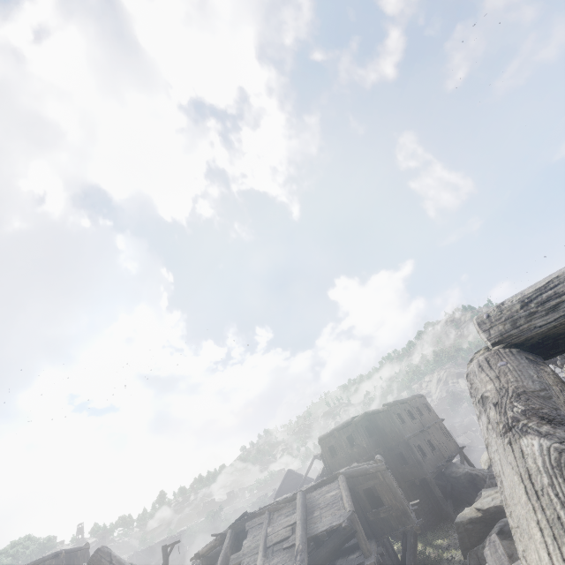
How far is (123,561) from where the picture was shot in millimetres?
6219

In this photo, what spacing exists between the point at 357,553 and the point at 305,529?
2.83m

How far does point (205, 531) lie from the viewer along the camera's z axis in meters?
76.9

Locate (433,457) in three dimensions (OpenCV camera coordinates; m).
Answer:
(12.85, 14.97, 24.12)

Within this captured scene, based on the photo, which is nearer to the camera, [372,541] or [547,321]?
[547,321]

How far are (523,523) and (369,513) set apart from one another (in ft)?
58.3

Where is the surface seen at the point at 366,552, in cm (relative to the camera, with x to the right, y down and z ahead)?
(365, 1168, 1223)

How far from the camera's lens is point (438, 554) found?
1598 centimetres

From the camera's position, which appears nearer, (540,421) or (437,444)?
(540,421)

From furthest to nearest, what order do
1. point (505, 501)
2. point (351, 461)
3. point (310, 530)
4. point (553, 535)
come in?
point (351, 461)
point (310, 530)
point (505, 501)
point (553, 535)

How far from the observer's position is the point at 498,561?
6637 mm

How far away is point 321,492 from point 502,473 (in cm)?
1754

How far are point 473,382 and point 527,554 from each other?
95 centimetres

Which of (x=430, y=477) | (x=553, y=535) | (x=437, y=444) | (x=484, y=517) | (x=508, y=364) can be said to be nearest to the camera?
(x=553, y=535)

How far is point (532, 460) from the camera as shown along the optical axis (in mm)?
1144

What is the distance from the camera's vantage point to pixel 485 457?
2944 cm

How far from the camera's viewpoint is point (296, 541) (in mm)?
12555

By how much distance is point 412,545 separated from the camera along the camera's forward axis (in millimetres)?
13516

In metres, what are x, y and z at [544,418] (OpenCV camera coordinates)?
(1.18, 0.61, 1.28)

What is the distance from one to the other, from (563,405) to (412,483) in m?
28.6

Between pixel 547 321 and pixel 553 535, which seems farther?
pixel 547 321

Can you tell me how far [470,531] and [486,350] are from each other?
63.4 feet

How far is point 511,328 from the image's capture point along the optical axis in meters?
1.83
